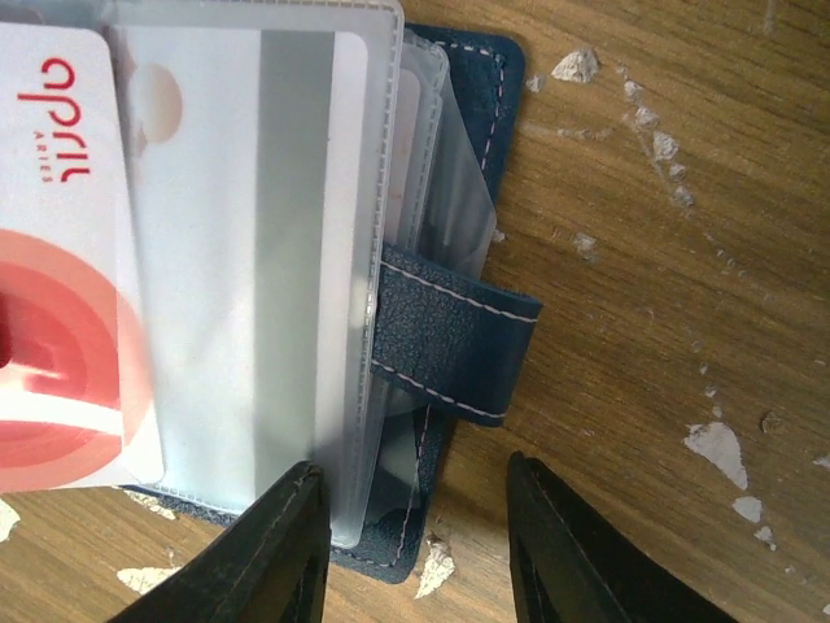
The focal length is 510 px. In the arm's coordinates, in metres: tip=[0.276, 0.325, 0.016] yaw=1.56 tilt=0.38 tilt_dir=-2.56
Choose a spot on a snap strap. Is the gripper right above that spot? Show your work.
Snap strap: at (454, 343)
Going straight down, the gripper lands at: (421, 483)
Offset right in the image ≈ 0.008 m
Offset up in the image ≈ 0.030 m
Image right, in the arm's axes = (cos(yaw), sin(yaw)) = (cos(1.56), sin(1.56)) = (0.011, 1.000)
Image up, in the arm's axes = (-sin(yaw), cos(yaw)) = (-1.000, 0.011)
Move = offset right * image right + offset up * image up = 0.008 * (0.011, 1.000) + 0.030 * (-1.000, 0.011) = (-0.030, 0.008) m
Target = tip + move = (0.276, 0.325) + (-0.030, 0.008) = (0.246, 0.333) m
Length of the move = sqrt((-0.030)^2 + 0.008^2) = 0.031 m
Lined up (within 0.02 m)? 0.031 >= 0.02, so no
